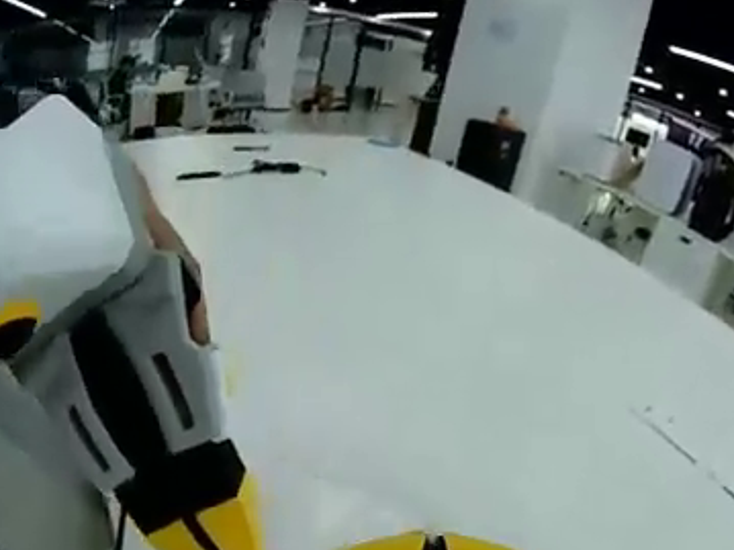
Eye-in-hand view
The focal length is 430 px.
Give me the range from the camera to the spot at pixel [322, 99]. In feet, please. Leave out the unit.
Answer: 17.5
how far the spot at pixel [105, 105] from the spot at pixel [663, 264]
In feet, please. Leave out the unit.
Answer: 17.8
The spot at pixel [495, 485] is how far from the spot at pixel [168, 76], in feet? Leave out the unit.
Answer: 17.9
